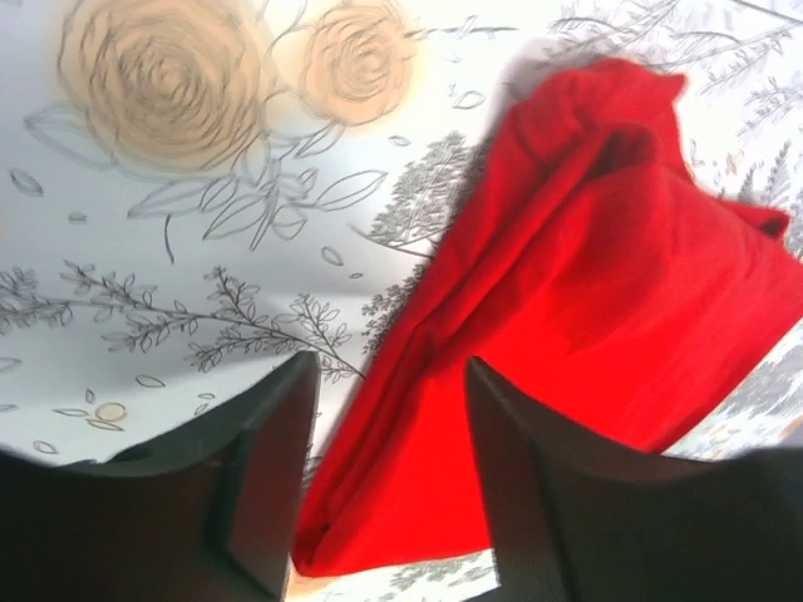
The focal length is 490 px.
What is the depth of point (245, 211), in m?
0.122
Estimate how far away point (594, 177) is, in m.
0.134
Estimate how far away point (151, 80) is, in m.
0.097
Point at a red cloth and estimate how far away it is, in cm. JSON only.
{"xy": [625, 294], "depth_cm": 15.9}
